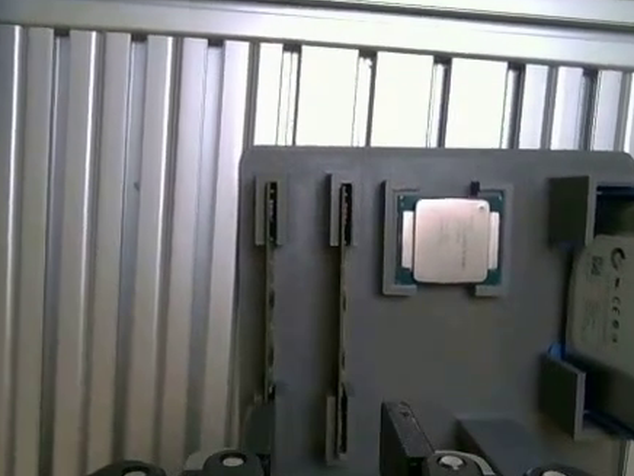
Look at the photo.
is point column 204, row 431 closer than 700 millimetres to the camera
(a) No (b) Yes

(b)

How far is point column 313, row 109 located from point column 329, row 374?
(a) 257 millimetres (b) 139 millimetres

(b)

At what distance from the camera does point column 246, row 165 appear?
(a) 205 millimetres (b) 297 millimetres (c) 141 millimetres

(b)

